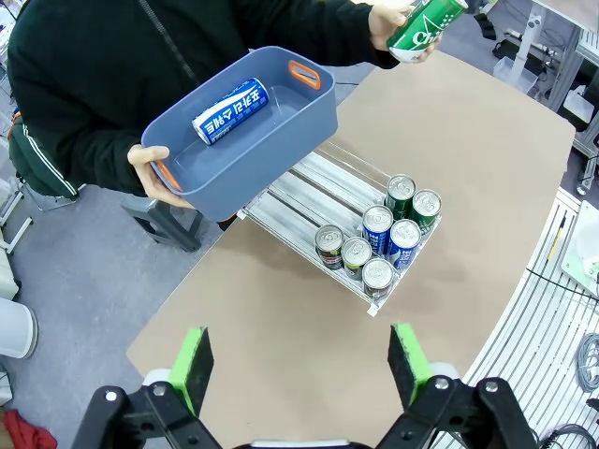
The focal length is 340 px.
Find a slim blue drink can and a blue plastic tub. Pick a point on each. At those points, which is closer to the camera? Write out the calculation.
Slim blue drink can: at (406, 234), depth ≈ 53.4 cm
Blue plastic tub: at (221, 175), depth ≈ 41.5 cm
Depths: 41.5 < 53.4
Answer: blue plastic tub
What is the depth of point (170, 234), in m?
1.581
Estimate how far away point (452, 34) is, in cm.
213.3
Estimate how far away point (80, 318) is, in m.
1.702
